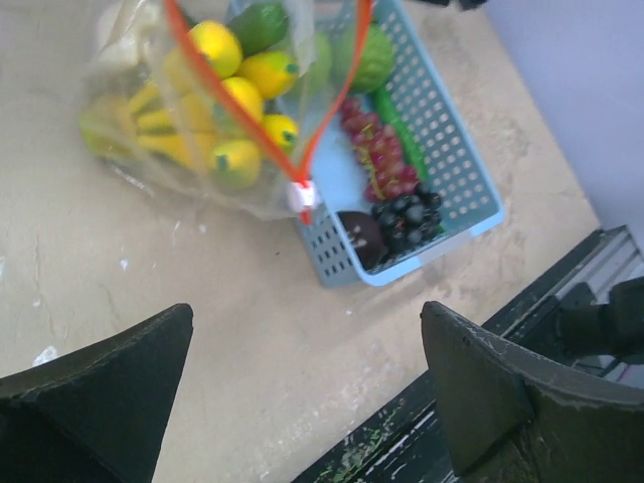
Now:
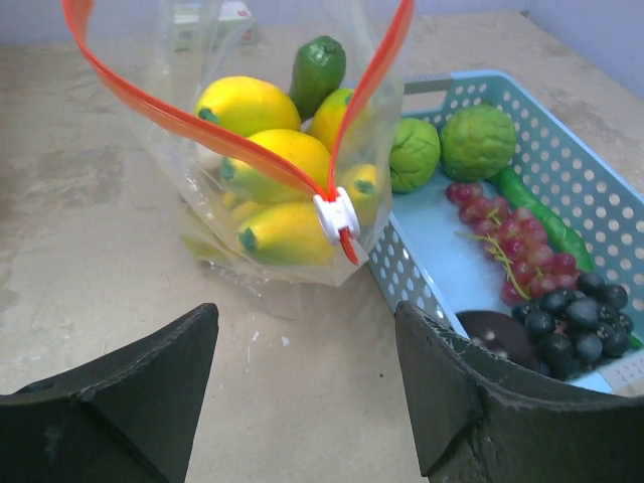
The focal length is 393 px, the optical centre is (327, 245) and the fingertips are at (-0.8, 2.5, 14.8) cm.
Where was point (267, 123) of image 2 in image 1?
[232, 70]
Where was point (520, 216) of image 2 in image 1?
[386, 133]
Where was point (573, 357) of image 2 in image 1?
[403, 243]
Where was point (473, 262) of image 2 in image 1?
[346, 165]
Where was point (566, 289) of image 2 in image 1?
[407, 194]
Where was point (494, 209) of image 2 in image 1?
[368, 125]
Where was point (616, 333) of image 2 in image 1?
[430, 226]
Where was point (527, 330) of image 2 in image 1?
[379, 224]
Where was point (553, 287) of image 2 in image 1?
[400, 192]
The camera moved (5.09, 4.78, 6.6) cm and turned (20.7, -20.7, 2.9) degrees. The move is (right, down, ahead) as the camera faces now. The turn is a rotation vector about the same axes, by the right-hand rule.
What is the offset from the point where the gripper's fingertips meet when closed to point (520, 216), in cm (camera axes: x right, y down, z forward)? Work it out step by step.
Match in image 1: (386, 133)
Lens distortion: small
Without the rotation = (386, 133) rotated by (-20.7, 20.7, -2.9) degrees = (540, 268)
Disparity in y = 268 - 216 = 52 px
Pixels from centre = 268 - 245 = 23 px
Depth = (focal length * move down - pixels from centre * move ahead) / disparity = (393 * 4.78 - 23 * 6.6) / 52 = (1878.54 - 151.8) / 52 = 1726.74 / 52 = 33.2 cm
Right of the camera ≈ 16.6 cm
Down from the camera ≈ -2.4 cm
Offset = (right, down, depth) - fingertips = (16.6, -2.4, 33.2) - (-0.8, 2.5, 14.8) = (17.4, -4.9, 18.4) cm
Between the fingers? no
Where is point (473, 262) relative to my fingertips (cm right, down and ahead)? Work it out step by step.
Match in image 1: (346, 165)
Lens distortion: small
Without the rotation = (346, 165) rotated by (-20.7, 20.7, -2.9) degrees = (498, 305)
Disparity in y = 305 - 262 = 43 px
Pixels from centre = 305 - 245 = 60 px
Depth = (focal length * move down - pixels from centre * move ahead) / disparity = (393 * 4.78 - 60 * 6.6) / 43 = (1878.54 - 396) / 43 = 1482.54 / 43 = 34.5 cm
Right of the camera = (x - centre x) * depth / focal length = (473 - 327) * 34.5 / 393 = 12.8 cm
Down from the camera = (y - centre y) * depth / focal length = (262 - 245) * 34.5 / 393 = 1.5 cm
Offset = (right, down, depth) - fingertips = (12.8, 1.5, 34.5) - (-0.8, 2.5, 14.8) = (13.6, -1.0, 19.7) cm
Between the fingers? no
